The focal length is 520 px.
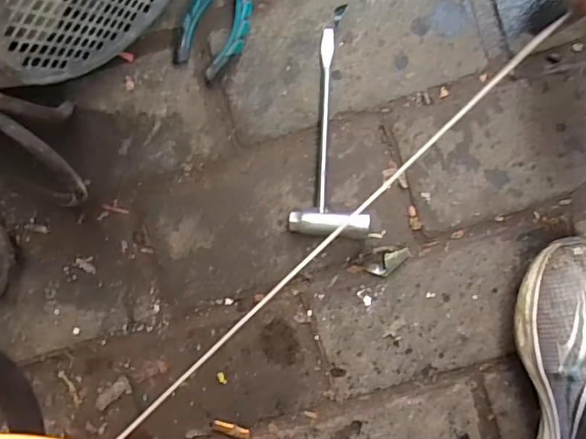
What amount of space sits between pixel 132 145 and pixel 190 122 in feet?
0.195

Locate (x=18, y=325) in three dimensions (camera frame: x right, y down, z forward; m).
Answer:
(-0.271, 0.105, 0.529)

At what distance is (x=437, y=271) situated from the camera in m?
0.478

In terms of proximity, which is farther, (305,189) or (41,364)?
(41,364)

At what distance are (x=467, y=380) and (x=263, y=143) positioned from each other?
0.293 meters

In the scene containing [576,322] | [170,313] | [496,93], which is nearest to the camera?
[576,322]

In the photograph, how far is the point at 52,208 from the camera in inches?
19.84

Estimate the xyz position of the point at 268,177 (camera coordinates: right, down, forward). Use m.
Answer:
(-0.022, -0.038, 0.480)

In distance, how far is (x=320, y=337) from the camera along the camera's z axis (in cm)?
49.6

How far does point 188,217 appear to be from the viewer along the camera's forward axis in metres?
0.493

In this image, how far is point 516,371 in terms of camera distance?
0.480m

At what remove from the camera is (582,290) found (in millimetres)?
410

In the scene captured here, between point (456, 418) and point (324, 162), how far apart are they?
273 millimetres

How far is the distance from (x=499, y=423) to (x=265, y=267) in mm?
267

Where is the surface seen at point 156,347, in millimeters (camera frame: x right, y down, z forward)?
(-132, 125, 514)

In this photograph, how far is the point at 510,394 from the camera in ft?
1.592

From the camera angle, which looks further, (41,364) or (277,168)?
(41,364)

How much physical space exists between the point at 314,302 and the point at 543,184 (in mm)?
232

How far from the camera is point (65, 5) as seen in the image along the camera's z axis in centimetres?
33.8

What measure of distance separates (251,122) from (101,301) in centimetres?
22.7

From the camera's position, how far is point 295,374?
504 mm

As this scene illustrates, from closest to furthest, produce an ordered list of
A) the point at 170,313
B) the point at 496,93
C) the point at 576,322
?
the point at 576,322 < the point at 496,93 < the point at 170,313

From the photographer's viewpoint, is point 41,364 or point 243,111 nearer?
point 243,111
